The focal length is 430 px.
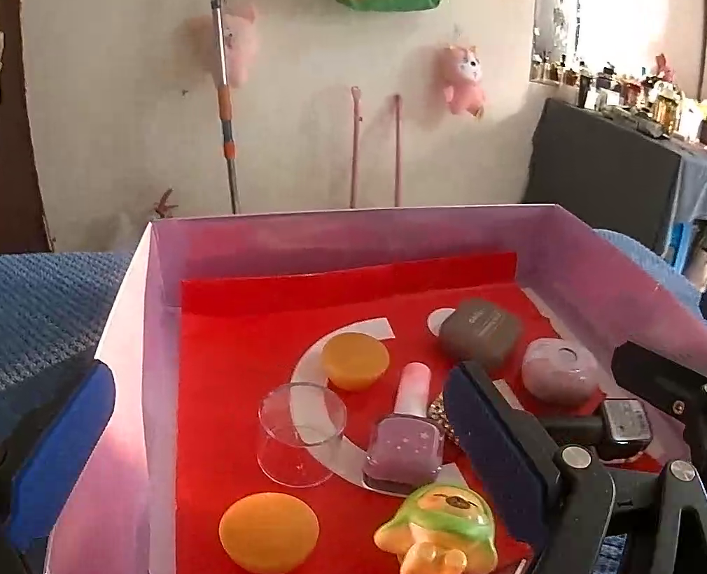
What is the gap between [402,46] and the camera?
3.982 feet

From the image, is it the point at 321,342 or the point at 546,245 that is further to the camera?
the point at 546,245

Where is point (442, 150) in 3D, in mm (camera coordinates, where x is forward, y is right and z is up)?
(1444, 322, 467)

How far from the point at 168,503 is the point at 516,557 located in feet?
0.519

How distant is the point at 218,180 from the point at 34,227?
0.650 metres

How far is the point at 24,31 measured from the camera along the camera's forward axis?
85.1cm

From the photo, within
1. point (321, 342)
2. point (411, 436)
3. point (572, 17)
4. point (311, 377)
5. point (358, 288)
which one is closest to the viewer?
point (411, 436)

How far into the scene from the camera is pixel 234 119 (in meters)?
1.209

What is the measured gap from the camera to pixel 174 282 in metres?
0.265

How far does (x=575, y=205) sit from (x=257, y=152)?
111.2cm

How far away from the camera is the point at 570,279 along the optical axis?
0.320m

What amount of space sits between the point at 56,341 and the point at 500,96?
1.551 metres

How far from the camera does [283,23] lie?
1.087 m

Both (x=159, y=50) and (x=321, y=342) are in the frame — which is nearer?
(x=321, y=342)

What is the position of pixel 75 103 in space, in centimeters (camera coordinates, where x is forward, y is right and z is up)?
(103.9, -84.3, 56.3)

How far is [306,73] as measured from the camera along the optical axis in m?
1.189

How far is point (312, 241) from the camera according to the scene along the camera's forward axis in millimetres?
282

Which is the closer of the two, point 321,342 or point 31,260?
point 321,342

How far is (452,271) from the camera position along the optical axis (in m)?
0.318

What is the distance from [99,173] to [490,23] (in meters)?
1.426

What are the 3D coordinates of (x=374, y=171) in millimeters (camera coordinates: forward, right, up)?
(1422, 78, 386)

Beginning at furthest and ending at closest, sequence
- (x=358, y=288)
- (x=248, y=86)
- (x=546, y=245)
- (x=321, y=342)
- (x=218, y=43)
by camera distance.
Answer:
(x=248, y=86)
(x=218, y=43)
(x=546, y=245)
(x=358, y=288)
(x=321, y=342)

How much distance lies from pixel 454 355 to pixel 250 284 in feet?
0.452
